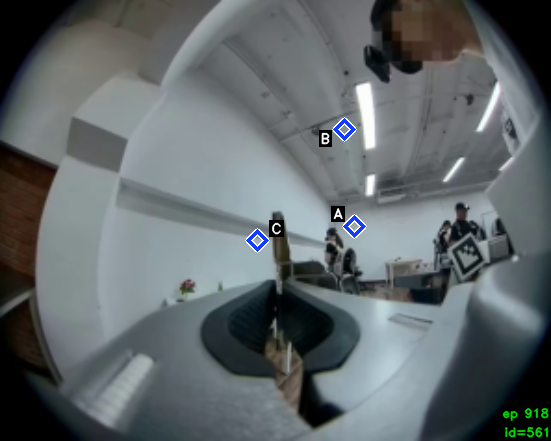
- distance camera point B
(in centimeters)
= 208
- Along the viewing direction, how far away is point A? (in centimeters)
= 463
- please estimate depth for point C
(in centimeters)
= 158
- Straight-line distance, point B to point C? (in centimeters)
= 262
